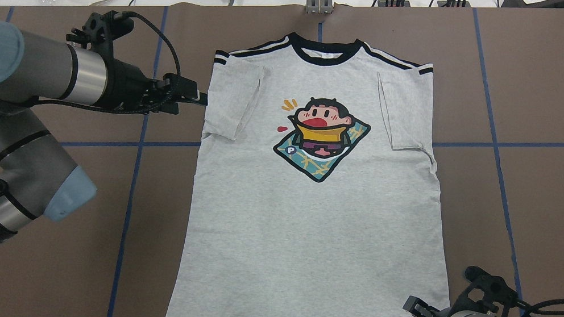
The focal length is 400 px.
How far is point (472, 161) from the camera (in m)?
0.892
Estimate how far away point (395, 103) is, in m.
0.933
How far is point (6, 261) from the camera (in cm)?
79.4
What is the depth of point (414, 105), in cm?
92.9
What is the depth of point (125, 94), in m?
0.578
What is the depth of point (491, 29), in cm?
102.3
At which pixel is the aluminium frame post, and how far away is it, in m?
(319, 0), 0.992 m
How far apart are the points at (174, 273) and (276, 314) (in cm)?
22.1
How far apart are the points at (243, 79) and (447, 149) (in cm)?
50.4
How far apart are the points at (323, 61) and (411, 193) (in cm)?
39.4
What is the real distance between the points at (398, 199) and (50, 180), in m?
0.614
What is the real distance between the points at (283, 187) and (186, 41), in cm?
46.3
